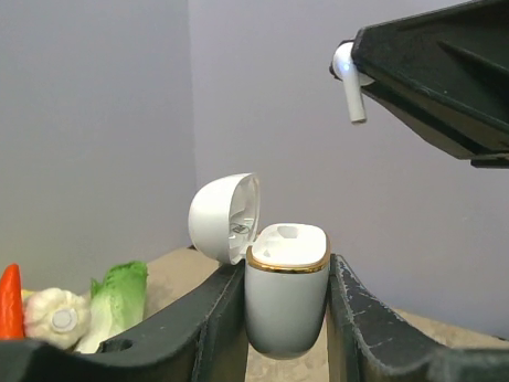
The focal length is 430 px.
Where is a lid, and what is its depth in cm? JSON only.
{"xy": [223, 215], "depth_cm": 11.2}
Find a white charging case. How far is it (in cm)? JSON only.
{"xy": [287, 268], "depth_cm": 10.7}
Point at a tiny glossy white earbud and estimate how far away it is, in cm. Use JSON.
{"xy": [346, 72], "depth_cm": 16.0}
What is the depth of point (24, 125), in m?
0.613
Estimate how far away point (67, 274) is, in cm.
71.3
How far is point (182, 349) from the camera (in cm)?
7.1
